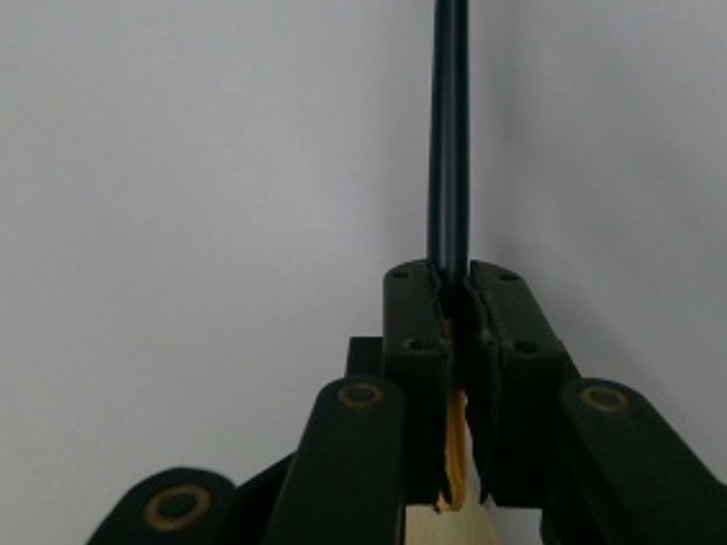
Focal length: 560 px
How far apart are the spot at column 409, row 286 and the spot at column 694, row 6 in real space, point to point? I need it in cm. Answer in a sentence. The straight-line distance between the spot at column 409, row 286 and the spot at column 694, row 6 is 10.6 centimeters.
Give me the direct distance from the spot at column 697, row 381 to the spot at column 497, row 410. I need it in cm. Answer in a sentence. The estimated distance from the spot at column 497, row 410 to the spot at column 697, row 381 is 7.6 centimeters.
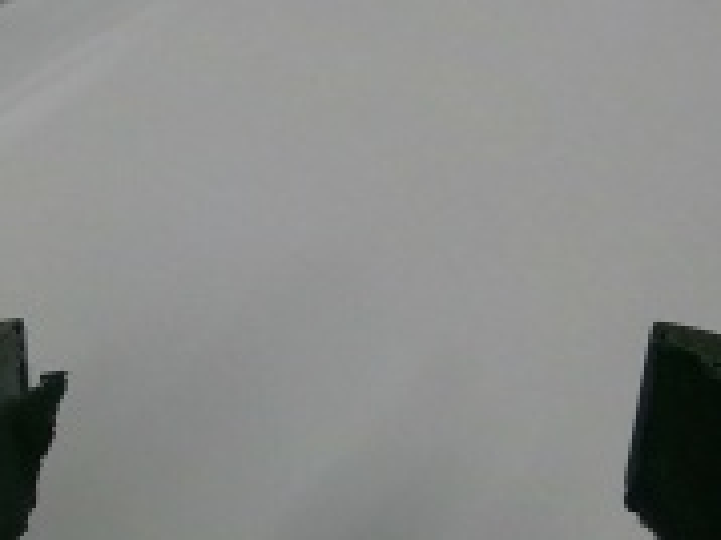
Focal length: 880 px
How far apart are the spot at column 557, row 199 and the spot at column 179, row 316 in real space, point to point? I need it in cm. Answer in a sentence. The straight-line distance between the spot at column 557, row 199 and the spot at column 179, row 316 is 11.1 centimeters.
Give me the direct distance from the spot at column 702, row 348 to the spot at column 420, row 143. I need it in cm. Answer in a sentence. The estimated distance from the spot at column 420, row 143 to the spot at column 702, row 348 is 16.7 centimeters.
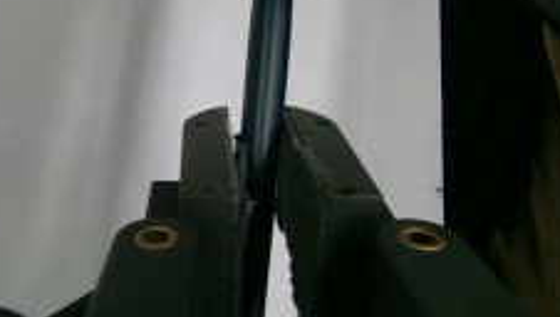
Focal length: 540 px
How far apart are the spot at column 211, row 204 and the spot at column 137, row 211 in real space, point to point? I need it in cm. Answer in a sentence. The straight-line distance between the spot at column 211, row 204 and the spot at column 137, row 211 is 12.3 centimeters.
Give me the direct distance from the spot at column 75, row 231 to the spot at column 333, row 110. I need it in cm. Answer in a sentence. The estimated distance from the spot at column 333, row 110 to the spot at column 75, row 231 is 10.7 centimeters.
